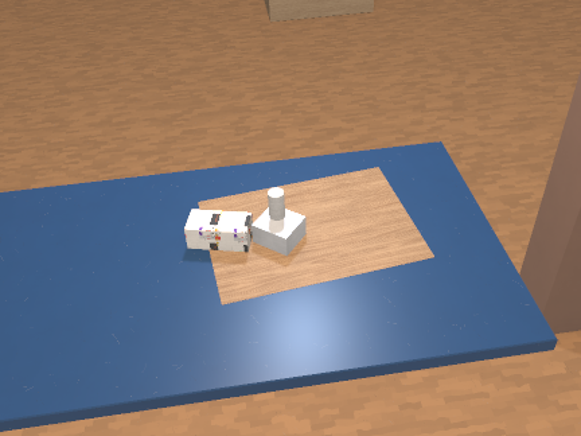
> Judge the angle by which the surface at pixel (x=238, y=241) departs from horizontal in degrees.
90
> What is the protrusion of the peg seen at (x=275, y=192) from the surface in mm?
56
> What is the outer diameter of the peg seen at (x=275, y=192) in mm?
30
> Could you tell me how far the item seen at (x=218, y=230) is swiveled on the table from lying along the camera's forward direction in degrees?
81
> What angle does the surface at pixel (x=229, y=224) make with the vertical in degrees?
90
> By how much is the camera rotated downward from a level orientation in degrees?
42
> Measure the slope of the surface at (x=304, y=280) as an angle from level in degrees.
0
